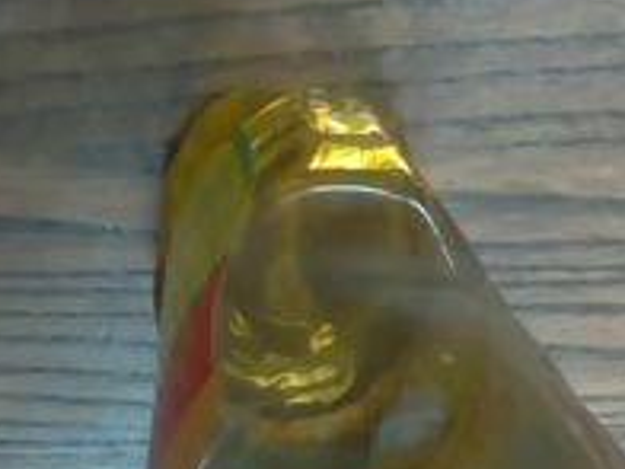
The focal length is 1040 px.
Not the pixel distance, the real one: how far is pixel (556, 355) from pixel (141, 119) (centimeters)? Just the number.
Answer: 9.3
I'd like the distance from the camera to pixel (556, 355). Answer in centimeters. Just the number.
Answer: 20.6
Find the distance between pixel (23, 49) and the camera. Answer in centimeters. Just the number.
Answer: 17.8
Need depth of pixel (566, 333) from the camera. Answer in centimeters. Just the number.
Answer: 20.5
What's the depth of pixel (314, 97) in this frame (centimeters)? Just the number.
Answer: 18.5
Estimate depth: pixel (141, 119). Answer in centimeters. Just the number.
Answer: 18.4
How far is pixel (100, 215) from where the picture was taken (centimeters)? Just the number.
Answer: 18.9
